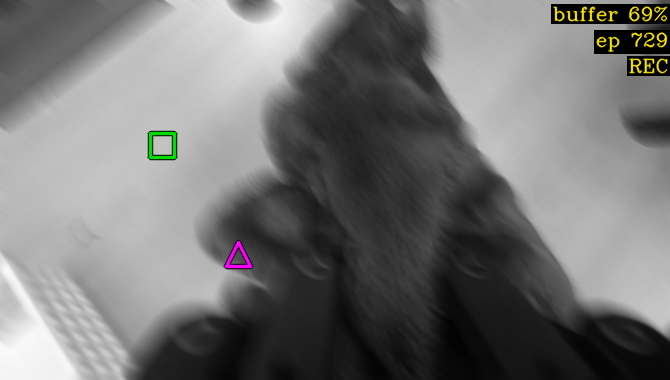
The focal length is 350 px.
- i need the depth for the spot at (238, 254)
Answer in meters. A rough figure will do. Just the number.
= 0.11
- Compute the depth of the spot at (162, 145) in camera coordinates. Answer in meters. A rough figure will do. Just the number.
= 0.34
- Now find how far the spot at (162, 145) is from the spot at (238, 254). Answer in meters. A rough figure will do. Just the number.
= 0.28
